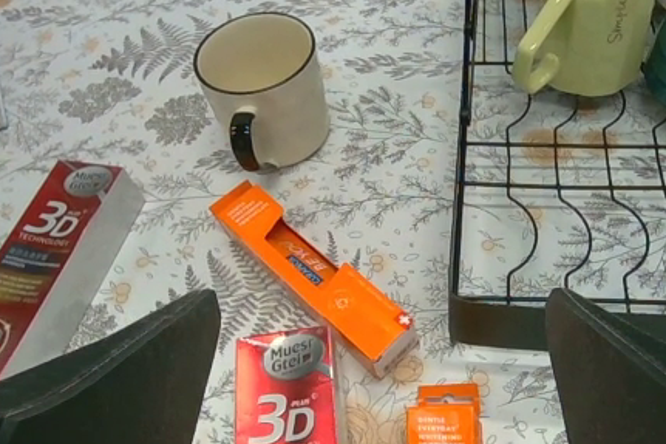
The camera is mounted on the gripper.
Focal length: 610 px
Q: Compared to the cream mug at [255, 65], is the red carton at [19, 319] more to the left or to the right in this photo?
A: left
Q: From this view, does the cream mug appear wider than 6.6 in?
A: no
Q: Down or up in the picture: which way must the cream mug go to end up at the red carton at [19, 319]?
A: down
